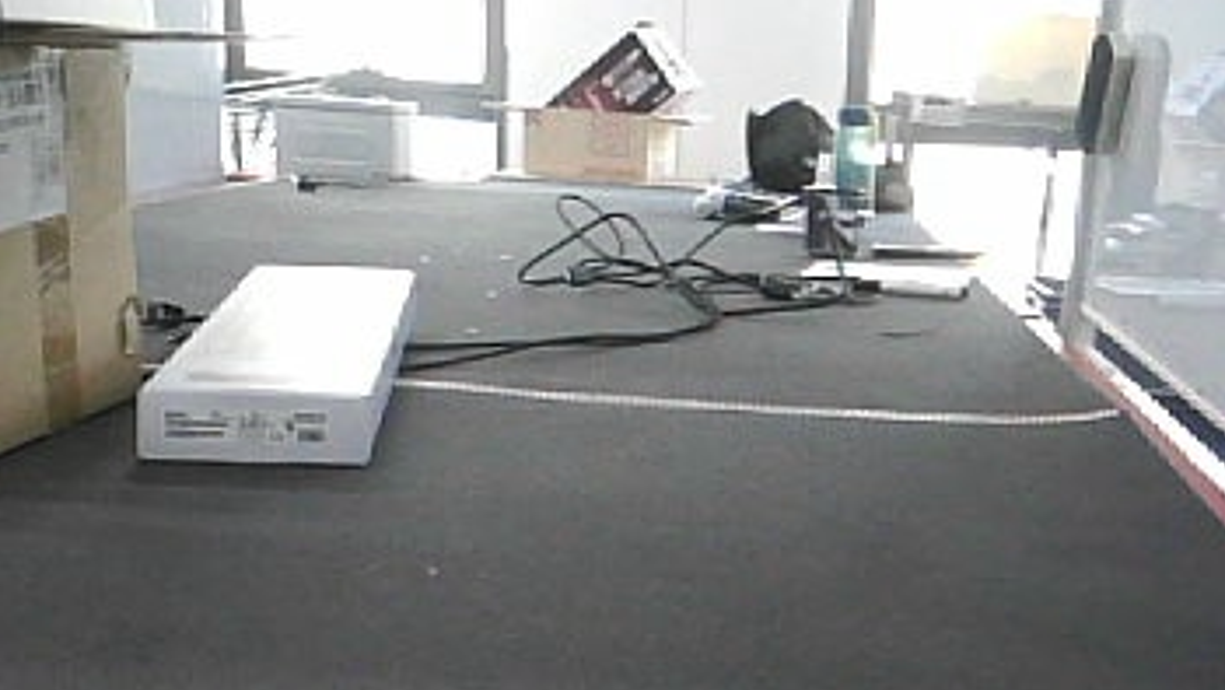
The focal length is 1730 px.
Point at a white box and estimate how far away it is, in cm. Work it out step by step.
Location: (285, 380)
Edge pixels: (170, 361), (394, 367)
Size in pixels = √((394 - 170)² + (367 - 361)²) = 224 px
True size ≈ 14.4 cm
Depth = focal length × true size / size in pixels = 1730 × 14.4 / 224 = 111.2 cm
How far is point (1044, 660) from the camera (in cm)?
81.1
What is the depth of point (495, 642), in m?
0.799
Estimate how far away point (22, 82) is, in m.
1.046
